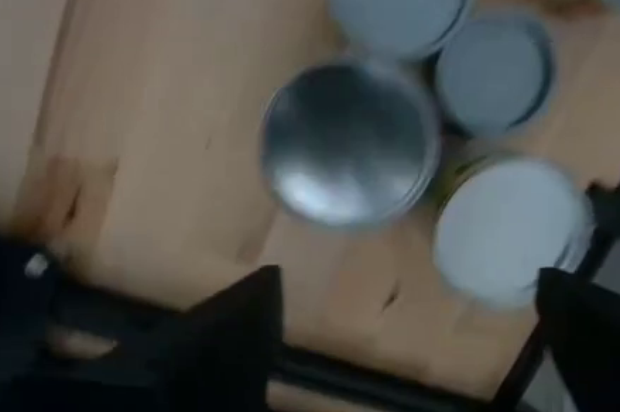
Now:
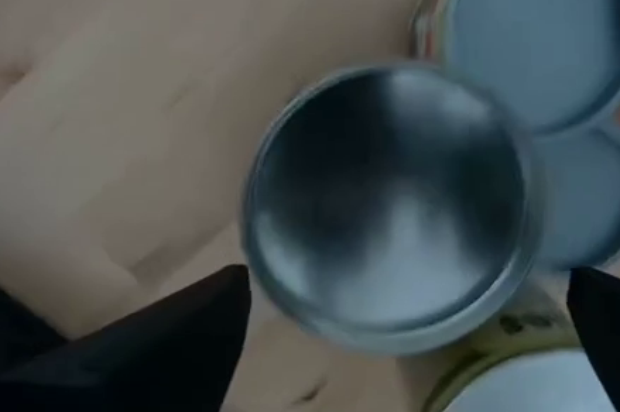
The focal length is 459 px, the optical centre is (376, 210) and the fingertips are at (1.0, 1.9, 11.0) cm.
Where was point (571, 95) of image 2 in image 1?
[441, 9]
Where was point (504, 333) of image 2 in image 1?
[457, 176]
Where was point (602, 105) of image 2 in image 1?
[462, 8]
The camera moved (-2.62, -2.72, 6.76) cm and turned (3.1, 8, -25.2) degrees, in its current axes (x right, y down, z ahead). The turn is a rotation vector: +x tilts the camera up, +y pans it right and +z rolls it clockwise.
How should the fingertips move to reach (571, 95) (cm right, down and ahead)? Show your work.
Match in image 1: (441, 9)
Lens distortion: small
Corrected for the turn = (441, 9) rotated by (-3.1, -8, 25.2) degrees = (448, 72)
Parallax in x = 448 - 571 = -123 px
Pixels from centre = 448 - 376 = 72 px
Depth = (focal length * move right - pixels from centre * move ahead) / parallax = (459 * (-2.62) - 72 * 6.76) / (-123) = (-1202.58 - 486.72) / (-123) = -1689.3 / (-123) = 13.7 cm
Right of the camera = (x - centre x) * depth / focal length = (571 - 376) * 13.7 / 459 = 5.8 cm
Down from the camera = (y - centre y) * depth / focal length = (95 - 210) * 13.7 / 459 = -3.4 cm
Offset = (right, down, depth) - fingertips = (5.8, -3.4, 13.7) - (1.0, 1.9, 11.0) = (4.8, -5.3, 2.7) cm
Between the fingers? no
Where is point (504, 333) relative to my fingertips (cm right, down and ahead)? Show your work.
Match in image 1: (457, 176)
Lens distortion: small
Corrected for the turn = (457, 176) rotated by (-3.1, -8, 25.2) degrees = (395, 224)
Parallax in x = 395 - 504 = -109 px
Pixels from centre = 395 - 376 = 19 px
Depth = (focal length * move right - pixels from centre * move ahead) / parallax = (459 * (-2.62) - 19 * 6.76) / (-109) = (-1202.58 - 128.44) / (-109) = -1331.02 / (-109) = 12.2 cm
Right of the camera = (x - centre x) * depth / focal length = (504 - 376) * 12.2 / 459 = 3.4 cm
Down from the camera = (y - centre y) * depth / focal length = (333 - 210) * 12.2 / 459 = 3.3 cm
Offset = (right, down, depth) - fingertips = (3.4, 3.3, 12.2) - (1.0, 1.9, 11.0) = (2.4, 1.4, 1.2) cm
Between the fingers? maybe
